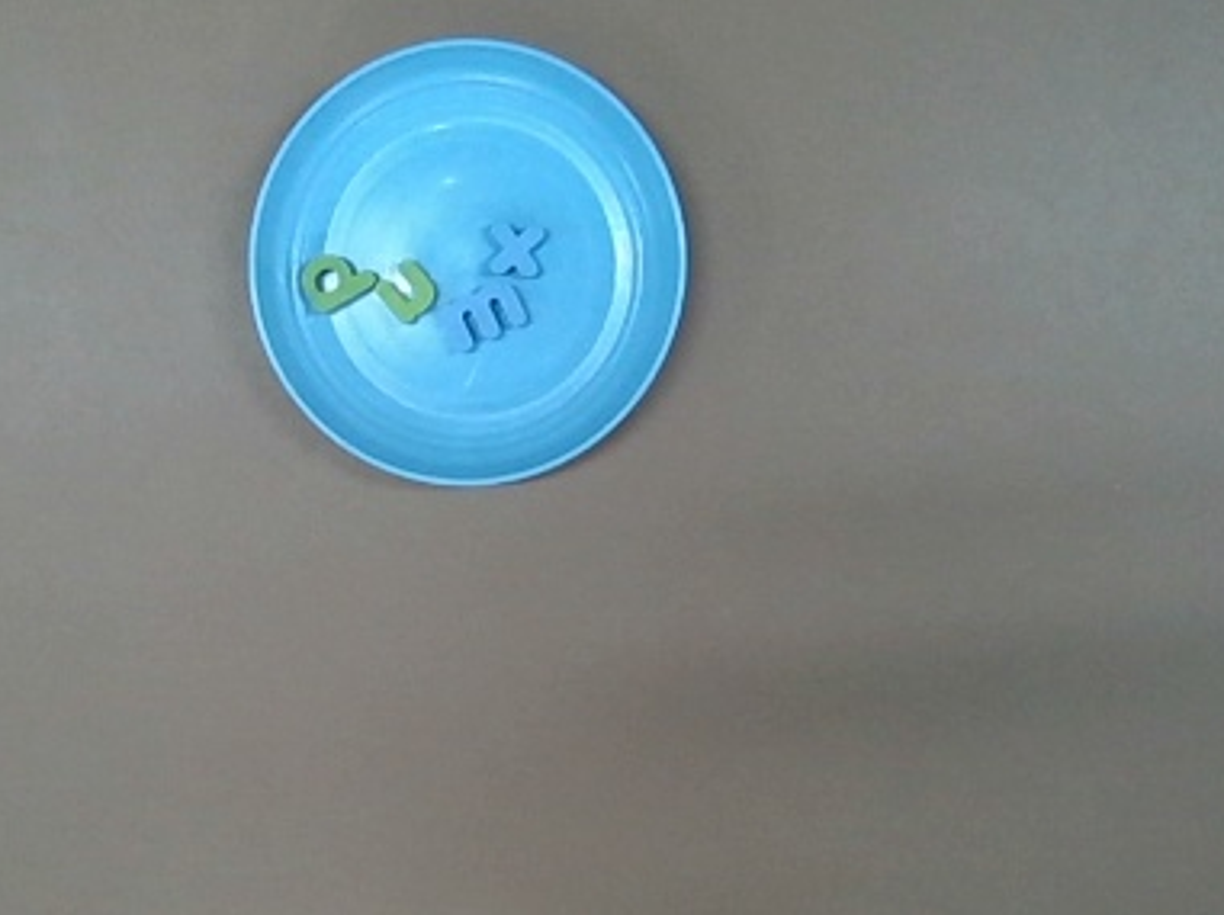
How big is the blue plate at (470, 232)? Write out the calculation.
Actual size ≈ 19.9 cm
Opposite edges: (469, 40), (469, 483)
Size in pixels = 483 − 40 = 443 px
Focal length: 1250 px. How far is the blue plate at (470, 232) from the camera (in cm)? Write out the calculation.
Distance from the camera = focal length × actual size / size in pixels = 1250 × 19.9 / 443 = 56.2 cm
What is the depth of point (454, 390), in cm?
59.4
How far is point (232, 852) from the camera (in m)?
0.645
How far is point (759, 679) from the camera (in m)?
0.615
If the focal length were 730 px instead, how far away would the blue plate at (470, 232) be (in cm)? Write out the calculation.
Distance from the camera = focal length × actual size / size in pixels = 730 × 19.9 / 443 = 32.8 cm
